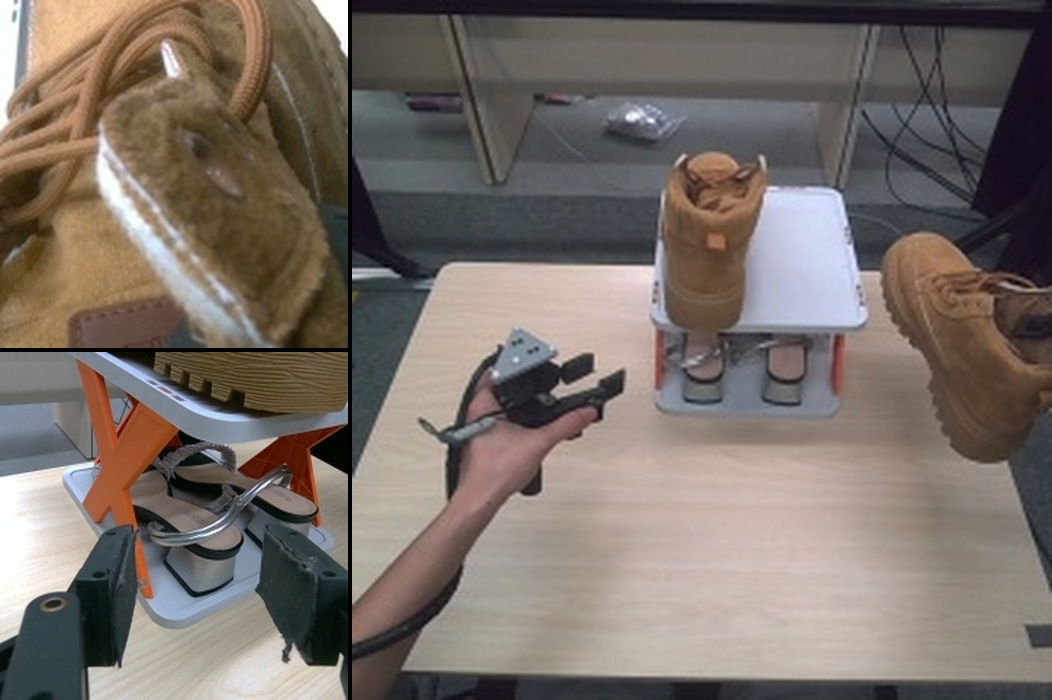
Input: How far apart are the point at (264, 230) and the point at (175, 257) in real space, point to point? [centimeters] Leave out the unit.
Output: 1.3
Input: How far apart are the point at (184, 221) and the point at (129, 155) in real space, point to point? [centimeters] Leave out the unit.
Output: 1.1
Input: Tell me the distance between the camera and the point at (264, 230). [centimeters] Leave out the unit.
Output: 6.9
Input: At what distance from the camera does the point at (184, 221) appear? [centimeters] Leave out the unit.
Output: 6.5
